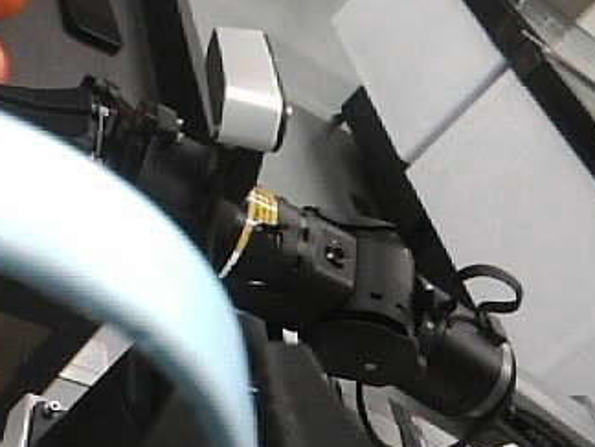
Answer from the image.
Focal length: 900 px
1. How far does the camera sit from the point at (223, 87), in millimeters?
377
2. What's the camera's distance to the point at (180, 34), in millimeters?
1134
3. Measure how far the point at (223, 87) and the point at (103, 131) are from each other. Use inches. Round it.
3
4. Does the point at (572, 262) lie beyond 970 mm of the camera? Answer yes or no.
yes
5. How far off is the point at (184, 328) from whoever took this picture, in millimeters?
90
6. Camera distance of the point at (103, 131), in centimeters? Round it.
43
